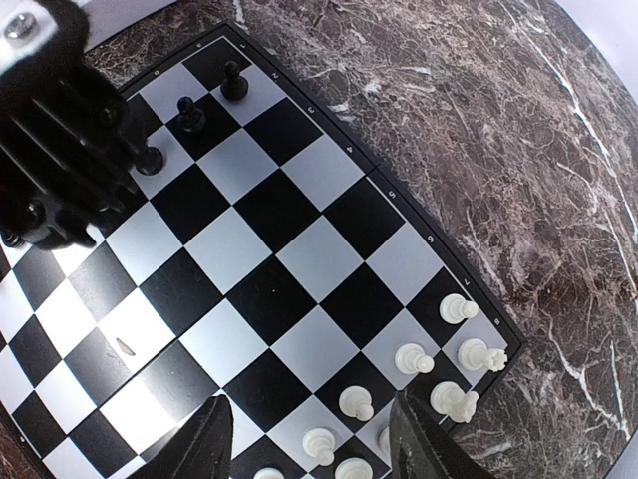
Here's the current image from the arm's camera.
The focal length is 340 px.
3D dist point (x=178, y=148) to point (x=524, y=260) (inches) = 8.9
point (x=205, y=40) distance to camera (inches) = 7.3
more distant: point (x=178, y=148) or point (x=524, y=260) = point (x=524, y=260)
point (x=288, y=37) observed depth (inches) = 8.2
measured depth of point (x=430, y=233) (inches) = 7.0
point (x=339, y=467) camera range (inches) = 5.8
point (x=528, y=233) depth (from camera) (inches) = 8.0
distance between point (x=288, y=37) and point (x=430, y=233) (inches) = 6.4
